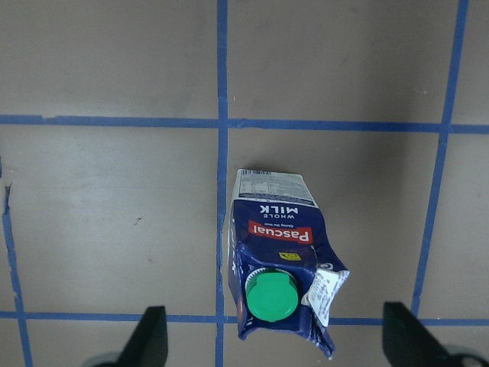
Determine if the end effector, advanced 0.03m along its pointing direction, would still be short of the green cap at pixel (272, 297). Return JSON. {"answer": true}
